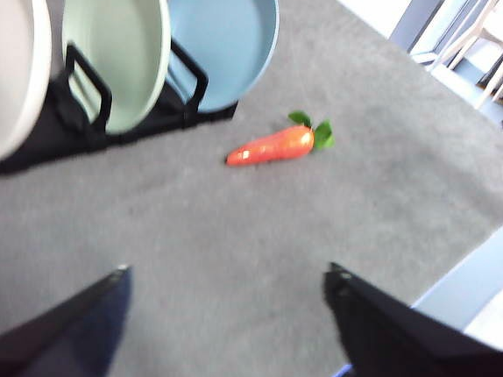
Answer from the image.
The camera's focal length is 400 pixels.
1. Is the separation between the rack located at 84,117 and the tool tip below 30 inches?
Yes.
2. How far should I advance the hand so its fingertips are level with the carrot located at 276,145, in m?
0.435
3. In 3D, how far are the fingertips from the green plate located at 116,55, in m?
0.444
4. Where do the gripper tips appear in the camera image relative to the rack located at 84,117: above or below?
Below.
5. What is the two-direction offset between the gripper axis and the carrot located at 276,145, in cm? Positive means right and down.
+6.3, +5.6
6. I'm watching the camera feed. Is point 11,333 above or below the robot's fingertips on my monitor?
Below.
